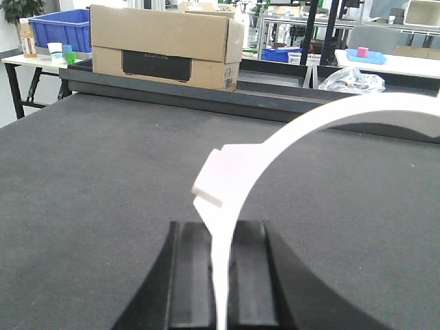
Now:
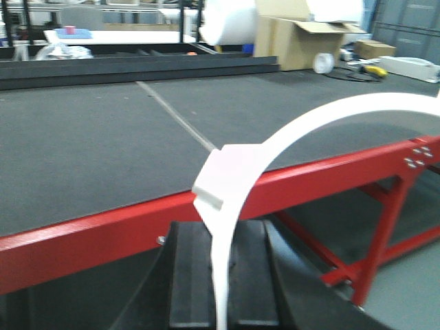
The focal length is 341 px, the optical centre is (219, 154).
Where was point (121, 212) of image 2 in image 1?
hidden
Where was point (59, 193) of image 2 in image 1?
hidden
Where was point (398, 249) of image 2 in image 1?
out of view
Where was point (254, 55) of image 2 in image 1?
out of view
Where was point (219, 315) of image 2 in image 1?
moved
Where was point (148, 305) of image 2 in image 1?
on the gripper
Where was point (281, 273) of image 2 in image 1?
on the gripper
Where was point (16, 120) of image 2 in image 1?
[179, 129]
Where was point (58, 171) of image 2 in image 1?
hidden
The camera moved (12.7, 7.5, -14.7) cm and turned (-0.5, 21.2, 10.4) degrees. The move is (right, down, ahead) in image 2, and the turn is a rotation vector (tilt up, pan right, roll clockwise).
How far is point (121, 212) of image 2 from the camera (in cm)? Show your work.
Match in image 1: hidden, so can't triangulate
Depth ≈ 64.3 cm
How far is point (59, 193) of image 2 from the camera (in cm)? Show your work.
Match in image 1: hidden, so can't triangulate
Depth ≈ 69.3 cm
